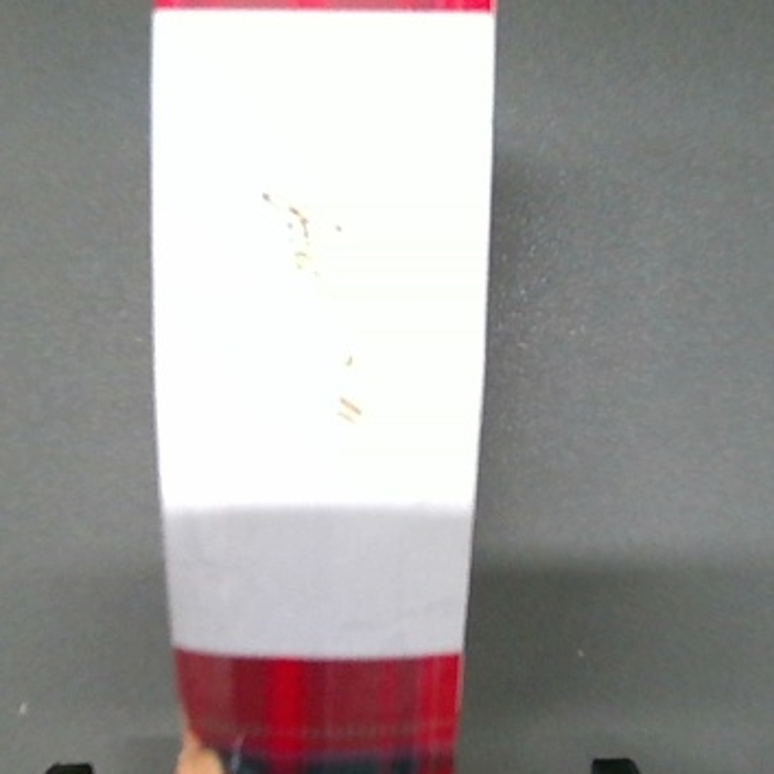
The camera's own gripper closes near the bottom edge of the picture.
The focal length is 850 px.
What's the camera depth reading for the red cookie box at (x=322, y=394) in cm?

roughly 9.9 cm

